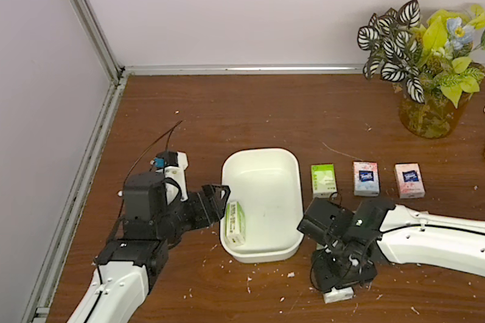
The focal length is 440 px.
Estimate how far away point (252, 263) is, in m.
0.887
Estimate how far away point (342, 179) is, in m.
1.012
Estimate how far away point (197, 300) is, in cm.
85.0
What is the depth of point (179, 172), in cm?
79.1
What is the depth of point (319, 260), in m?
0.750
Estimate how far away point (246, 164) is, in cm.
97.8
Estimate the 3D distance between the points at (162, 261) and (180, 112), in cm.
56.8
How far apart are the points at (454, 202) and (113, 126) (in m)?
0.851
